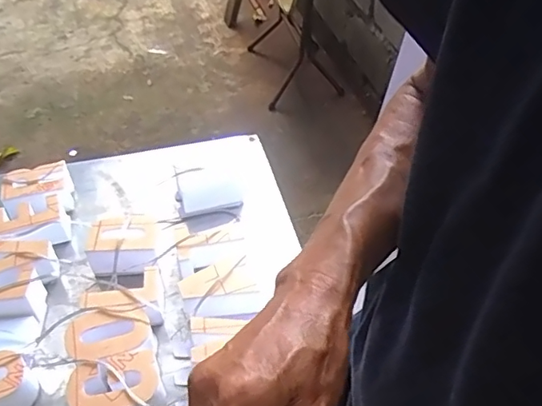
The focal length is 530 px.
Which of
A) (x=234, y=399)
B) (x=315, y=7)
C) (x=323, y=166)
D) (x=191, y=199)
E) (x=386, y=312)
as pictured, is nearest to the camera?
(x=234, y=399)

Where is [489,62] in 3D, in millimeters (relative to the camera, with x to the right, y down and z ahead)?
(116, -74, 299)

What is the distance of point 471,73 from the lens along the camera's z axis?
0.30 m

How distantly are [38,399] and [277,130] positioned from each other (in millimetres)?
1683

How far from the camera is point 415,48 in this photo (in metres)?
1.70

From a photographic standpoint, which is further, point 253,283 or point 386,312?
point 253,283

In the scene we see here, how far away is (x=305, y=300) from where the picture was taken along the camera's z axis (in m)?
0.29

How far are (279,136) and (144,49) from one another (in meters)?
0.97

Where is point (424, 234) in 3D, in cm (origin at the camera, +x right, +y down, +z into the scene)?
(9.0, 1.9, 31.7)

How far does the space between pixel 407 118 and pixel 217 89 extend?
2021 mm

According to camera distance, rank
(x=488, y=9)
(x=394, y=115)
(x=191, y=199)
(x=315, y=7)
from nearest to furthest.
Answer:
(x=488, y=9) < (x=394, y=115) < (x=191, y=199) < (x=315, y=7)

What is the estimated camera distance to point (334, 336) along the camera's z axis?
274mm

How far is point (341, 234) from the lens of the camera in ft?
1.08

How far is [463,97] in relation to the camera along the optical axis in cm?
30.5

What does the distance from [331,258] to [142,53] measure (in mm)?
2480

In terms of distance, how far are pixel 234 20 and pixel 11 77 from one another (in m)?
1.13

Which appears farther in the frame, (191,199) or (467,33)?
(191,199)

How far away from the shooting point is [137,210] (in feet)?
2.27

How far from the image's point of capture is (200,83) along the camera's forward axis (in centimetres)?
237.4

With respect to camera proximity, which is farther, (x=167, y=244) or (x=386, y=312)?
(x=167, y=244)

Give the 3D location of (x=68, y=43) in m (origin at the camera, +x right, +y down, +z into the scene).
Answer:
(-1.039, -0.813, 2.690)

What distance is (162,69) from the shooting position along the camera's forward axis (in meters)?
2.44

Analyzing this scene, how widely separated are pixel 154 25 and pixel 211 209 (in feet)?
7.66
